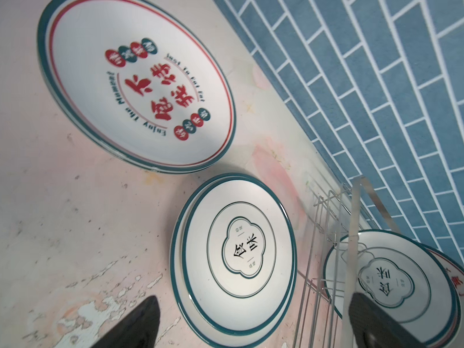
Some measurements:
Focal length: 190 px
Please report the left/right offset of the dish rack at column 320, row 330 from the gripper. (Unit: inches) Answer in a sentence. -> The side-to-side move that centers the gripper on the dish rack at column 320, row 330 is 4.9 in to the right.
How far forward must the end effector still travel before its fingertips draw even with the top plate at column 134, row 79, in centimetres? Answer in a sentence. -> Along the gripper's pointing direction, the top plate at column 134, row 79 lies ahead of the fingertips by 19.3 cm.
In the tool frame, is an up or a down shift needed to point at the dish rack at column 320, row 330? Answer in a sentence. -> In the end effector's frame, pointing straight at the dish rack at column 320, row 330 requires the gripper to move down.
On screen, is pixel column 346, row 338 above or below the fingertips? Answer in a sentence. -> Pixel column 346, row 338 appears below the fingertips in the camera image.
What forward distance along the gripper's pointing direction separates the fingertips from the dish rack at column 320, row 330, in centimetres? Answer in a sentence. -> The forward offset of the dish rack at column 320, row 330 from the gripper's fingertips along the gripper's axis is 14.6 cm.
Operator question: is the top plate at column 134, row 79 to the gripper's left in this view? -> yes
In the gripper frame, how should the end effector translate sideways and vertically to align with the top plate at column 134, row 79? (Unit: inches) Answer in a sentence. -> The alignment correction needed for the top plate at column 134, row 79 in the gripper's frame is 5.2 in to the left and 3.7 in up.
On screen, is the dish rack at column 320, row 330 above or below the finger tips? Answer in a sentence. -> The dish rack at column 320, row 330 appears below the finger tips in the photo.
